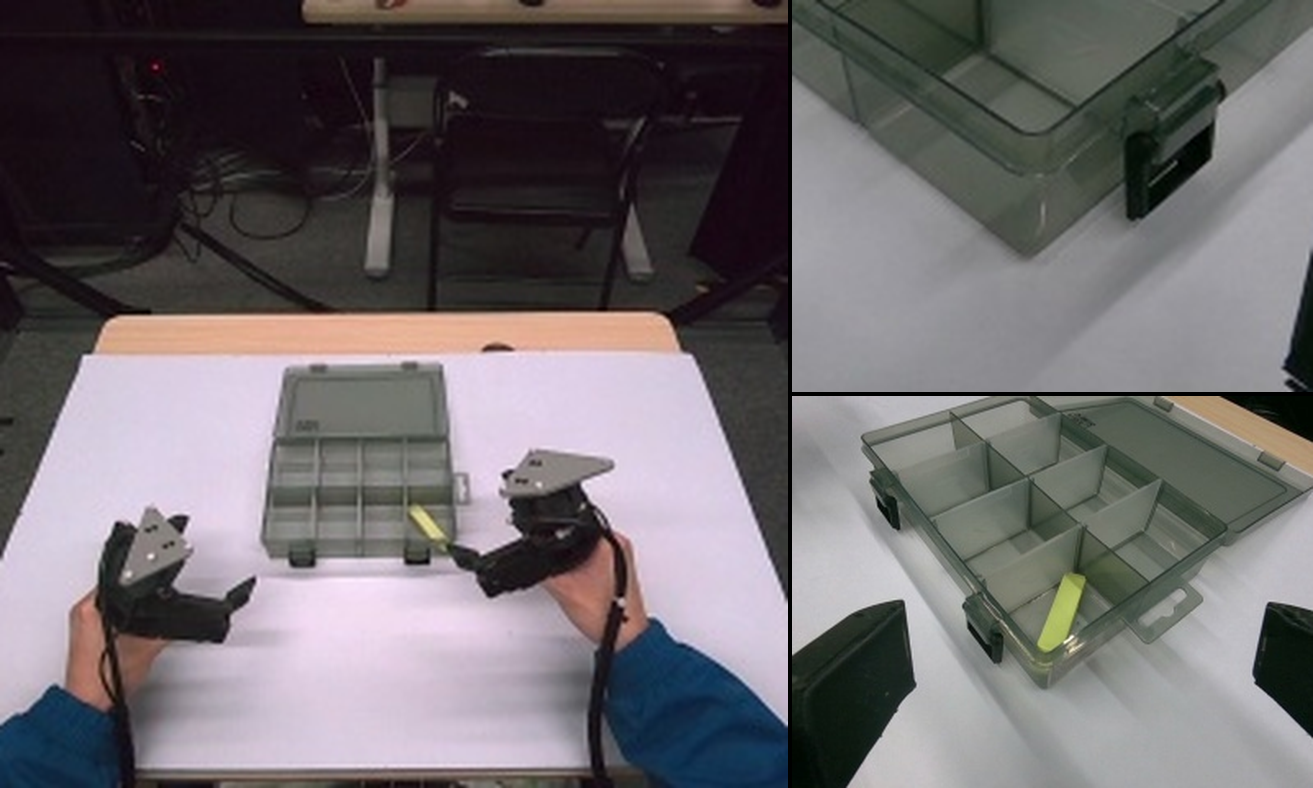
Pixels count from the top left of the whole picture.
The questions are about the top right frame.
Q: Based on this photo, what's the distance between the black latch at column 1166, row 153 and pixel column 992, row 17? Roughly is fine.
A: Approximately 3 in.
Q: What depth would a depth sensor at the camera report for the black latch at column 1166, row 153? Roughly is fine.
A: Approximately 6 in.
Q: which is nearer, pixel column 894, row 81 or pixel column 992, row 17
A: Pixel column 894, row 81.
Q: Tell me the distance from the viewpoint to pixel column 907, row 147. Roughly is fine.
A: Approximately 7 in.
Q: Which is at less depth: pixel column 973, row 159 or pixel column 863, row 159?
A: Pixel column 973, row 159.
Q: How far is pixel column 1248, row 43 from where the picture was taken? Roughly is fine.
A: Approximately 7 in.
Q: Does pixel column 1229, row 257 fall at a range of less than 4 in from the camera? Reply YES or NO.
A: NO.
